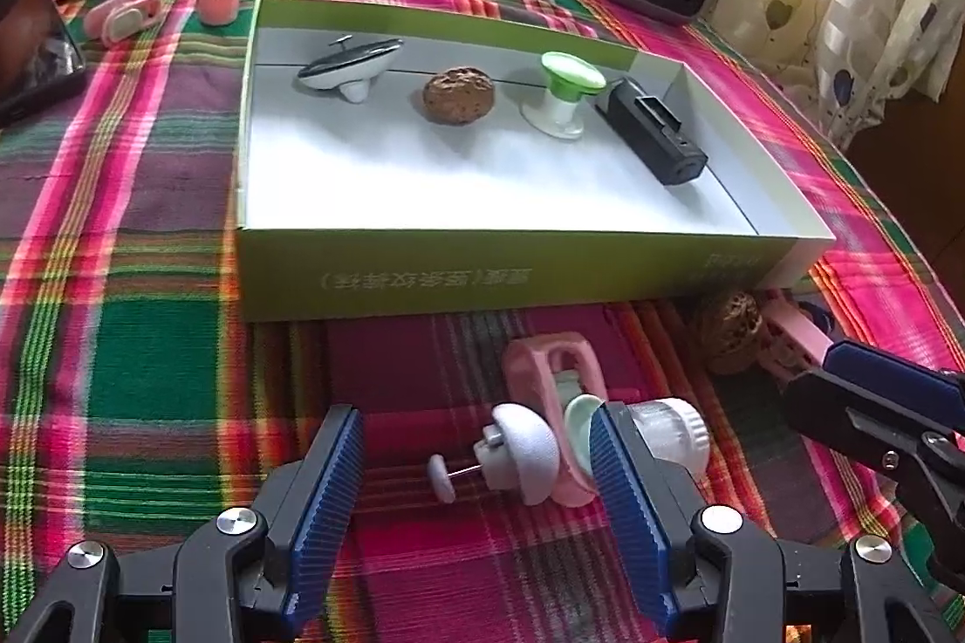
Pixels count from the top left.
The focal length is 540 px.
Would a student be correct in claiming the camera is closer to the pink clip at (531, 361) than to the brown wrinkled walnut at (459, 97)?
yes
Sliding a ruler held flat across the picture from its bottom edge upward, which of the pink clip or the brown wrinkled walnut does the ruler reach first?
the pink clip
